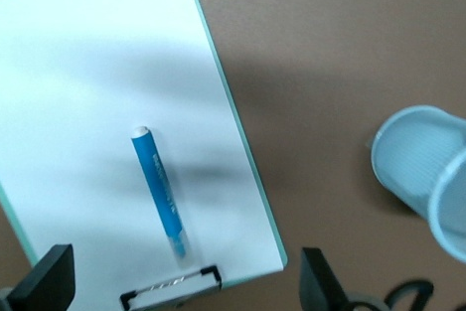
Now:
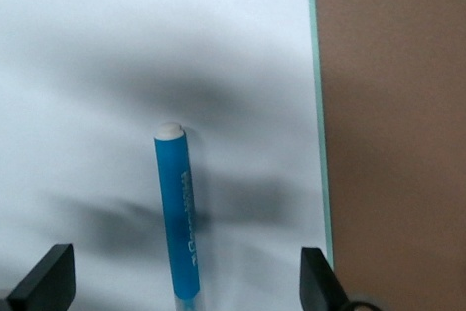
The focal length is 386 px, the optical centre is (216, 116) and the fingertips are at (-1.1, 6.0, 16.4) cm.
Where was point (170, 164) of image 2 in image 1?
[144, 151]
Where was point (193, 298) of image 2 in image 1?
[178, 234]
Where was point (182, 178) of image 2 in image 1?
[153, 158]
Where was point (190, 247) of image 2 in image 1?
[169, 201]
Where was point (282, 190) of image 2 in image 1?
[222, 167]
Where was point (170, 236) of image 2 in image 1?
[154, 196]
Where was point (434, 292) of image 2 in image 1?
[340, 204]
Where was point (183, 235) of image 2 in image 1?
[162, 194]
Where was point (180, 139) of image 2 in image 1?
[147, 135]
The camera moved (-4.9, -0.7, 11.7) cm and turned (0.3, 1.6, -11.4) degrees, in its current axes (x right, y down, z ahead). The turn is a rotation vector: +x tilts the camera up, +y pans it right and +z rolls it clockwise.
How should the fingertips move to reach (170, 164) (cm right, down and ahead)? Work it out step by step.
Same point in image 1: (144, 151)
Lens distortion: small
With the camera's turn undone = (144, 151) rotated by (-0.3, -1.6, 11.4) degrees = (127, 137)
Shift in x = 127 − 170 = -43 px
Pixels from centre = 127 − 216 = -89 px
Depth = (focal length × move right − pixels from centre × move ahead) ÷ shift = (386 × (-4.9) − (-89) × 11.7) ÷ (-43) = (-1891.4 − (-1041.3)) ÷ (-43) = -850.1 ÷ (-43) = 19.8 cm
Right of the camera = (x − centre x) × depth ÷ focal length = (170 − 216) × 19.8 ÷ 386 = -2.4 cm
Down from the camera = (y − centre y) × depth ÷ focal length = (164 − 116) × 19.8 ÷ 386 = 2.5 cm
Offset = (right, down, depth) − fingertips = (-2.4, 2.5, 19.8) − (-1.1, 6.0, 16.4) = (-1.3, -3.5, 3.4) cm
Would closing now pinch that exact spot? no
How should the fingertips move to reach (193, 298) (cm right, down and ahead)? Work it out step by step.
Same point in image 1: (178, 234)
Lens distortion: small
With the camera's turn undone = (178, 234) rotated by (-0.3, -1.6, 11.4) degrees = (144, 226)
Shift in y = 226 − 298 = -72 px
Pixels from centre = 226 − 116 = 110 px
Depth = (focal length × move down − pixels from centre × move ahead) ÷ shift = (386 × (-0.7) − 110 × 11.7) ÷ (-72) = (-270.2 − 1287) ÷ (-72) = -1557.2 ÷ (-72) = 21.6 cm
Right of the camera = (x − centre x) × depth ÷ focal length = (193 − 216) × 21.6 ÷ 386 = -1.3 cm
Down from the camera = (y − centre y) × depth ÷ focal length = (298 − 116) × 21.6 ÷ 386 = 10.2 cm
Offset = (right, down, depth) − fingertips = (-1.3, 10.2, 21.6) − (-1.1, 6.0, 16.4) = (-0.2, 4.2, 5.2) cm
Would closing now pinch that exact spot? no
